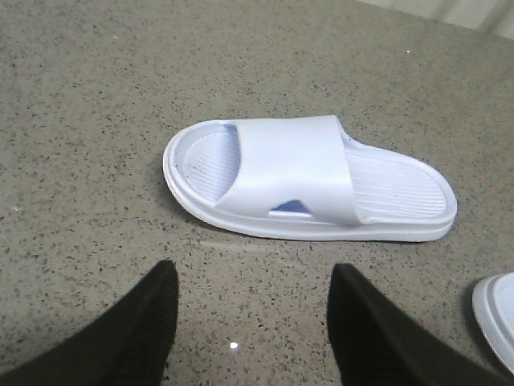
the slipper seen at (293,178) depth: 264 millimetres.
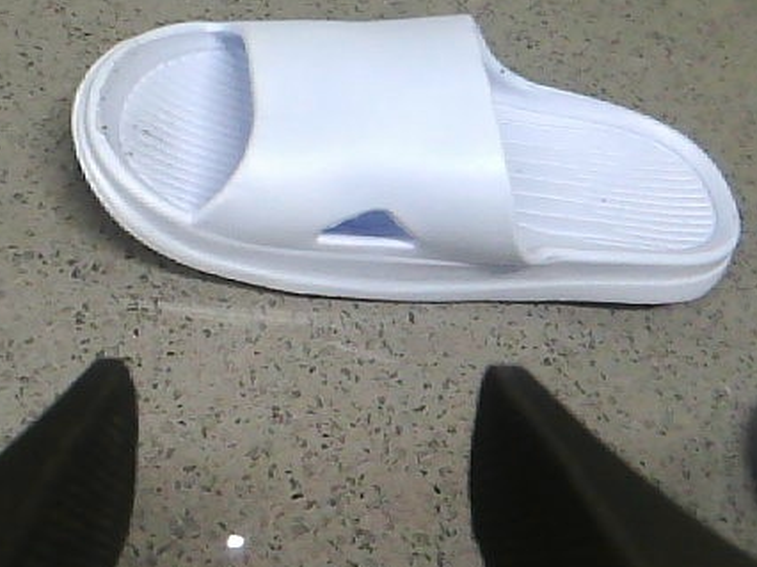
the slipper seen at (322,157) depth: 252 millimetres.
